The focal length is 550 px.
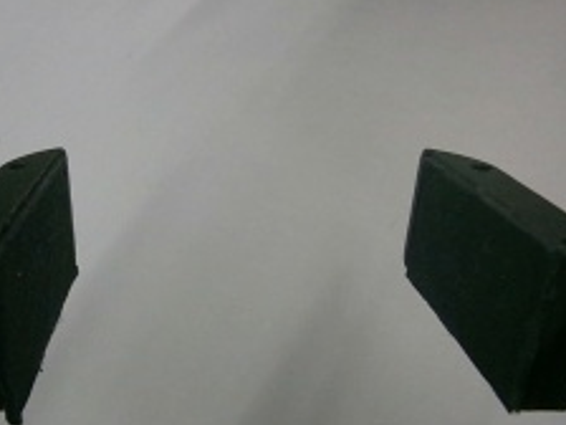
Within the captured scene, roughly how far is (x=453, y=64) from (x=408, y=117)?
1.31 inches

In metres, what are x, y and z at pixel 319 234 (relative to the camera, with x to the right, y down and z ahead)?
(0.011, 0.007, 0.174)

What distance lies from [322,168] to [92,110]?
0.094m

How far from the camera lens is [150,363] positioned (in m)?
0.151

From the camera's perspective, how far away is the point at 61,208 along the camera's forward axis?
0.099 meters

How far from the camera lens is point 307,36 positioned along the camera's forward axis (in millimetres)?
229

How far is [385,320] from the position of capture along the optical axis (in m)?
0.158

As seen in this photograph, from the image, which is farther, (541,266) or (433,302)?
(433,302)

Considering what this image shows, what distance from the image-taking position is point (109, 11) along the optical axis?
0.246m

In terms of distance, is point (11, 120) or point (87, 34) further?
point (87, 34)

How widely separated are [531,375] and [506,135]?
12.7cm

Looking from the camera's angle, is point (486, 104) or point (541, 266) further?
point (486, 104)

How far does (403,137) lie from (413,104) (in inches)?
0.65

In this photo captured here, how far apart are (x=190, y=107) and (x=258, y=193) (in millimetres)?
50

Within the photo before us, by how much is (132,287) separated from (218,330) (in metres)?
0.031

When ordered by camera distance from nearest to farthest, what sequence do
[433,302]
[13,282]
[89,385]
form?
[13,282]
[433,302]
[89,385]

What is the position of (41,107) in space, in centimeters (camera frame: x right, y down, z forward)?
(-9.8, -4.3, 21.1)

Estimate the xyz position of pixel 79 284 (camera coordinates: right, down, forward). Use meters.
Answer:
(-0.064, 0.023, 0.165)

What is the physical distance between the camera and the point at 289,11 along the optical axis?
0.784 feet

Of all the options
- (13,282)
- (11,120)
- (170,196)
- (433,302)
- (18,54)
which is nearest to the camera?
(13,282)

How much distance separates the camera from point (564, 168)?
0.187 m

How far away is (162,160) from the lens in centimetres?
19.4

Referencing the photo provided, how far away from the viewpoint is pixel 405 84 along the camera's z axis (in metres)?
0.211
